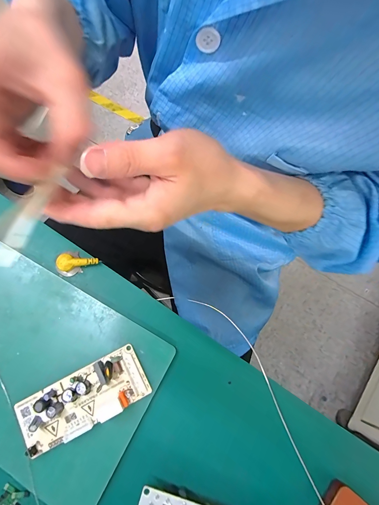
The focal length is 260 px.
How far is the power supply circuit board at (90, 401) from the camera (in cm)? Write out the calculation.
Opposite edges: (21, 433), (143, 368)
Physical size: about 10.9 cm
Size in pixels = sqrt((143 - 21)^2 + (433 - 368)^2) = 138 px
Depth = focal length * physical size / size in pixels = 260 * 10.9 / 138 = 20.5 cm
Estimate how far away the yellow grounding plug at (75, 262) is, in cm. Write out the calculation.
Opposite edges: (57, 257), (98, 263)
Physical size: about 4.0 cm
Size in pixels = sqrt((98 - 57)^2 + (263 - 257)^2) = 41 px
Depth = focal length * physical size / size in pixels = 260 * 4.0 / 41 = 25.4 cm
